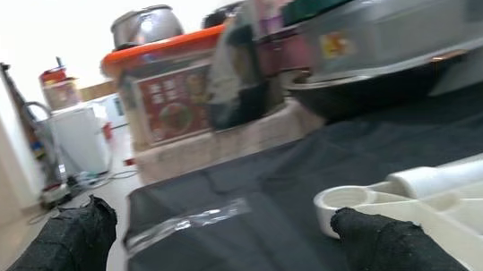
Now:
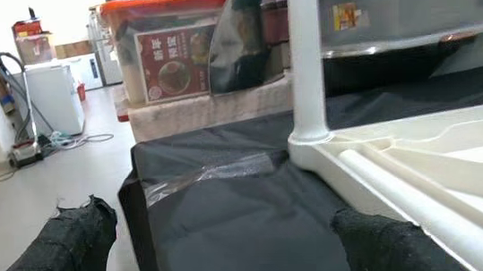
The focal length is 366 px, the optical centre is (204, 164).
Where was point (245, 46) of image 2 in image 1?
[242, 81]
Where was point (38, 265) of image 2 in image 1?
on the gripper
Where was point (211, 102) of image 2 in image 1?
[213, 139]
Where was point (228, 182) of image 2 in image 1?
[205, 230]
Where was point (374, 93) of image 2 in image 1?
[367, 120]
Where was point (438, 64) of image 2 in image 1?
[433, 84]
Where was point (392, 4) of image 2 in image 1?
[375, 31]
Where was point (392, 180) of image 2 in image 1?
hidden
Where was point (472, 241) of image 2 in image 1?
out of view
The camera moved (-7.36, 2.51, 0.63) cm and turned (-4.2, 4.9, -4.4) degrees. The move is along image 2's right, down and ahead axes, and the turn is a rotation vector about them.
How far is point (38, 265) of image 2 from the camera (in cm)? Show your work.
Match in image 1: it moves with the camera, so can't triangulate
Estimated depth ≈ 7.0 cm
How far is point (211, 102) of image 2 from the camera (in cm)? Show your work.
Match in image 1: (213, 139)
Lens distortion: small
Corrected for the turn = (213, 139) rotated by (4.2, -4.9, 4.4) degrees = (185, 111)
Shift in x = 185 − 211 = -26 px
Pixels from centre = 185 − 204 = -19 px
Depth = (focal length × move right − pixels from centre × move ahead) / shift = (366 × (-7.36) − (-19) × 0.63) / (-26) = (-2693.76 − (-11.97)) / (-26) = -2681.79 / (-26) = 103.1 cm
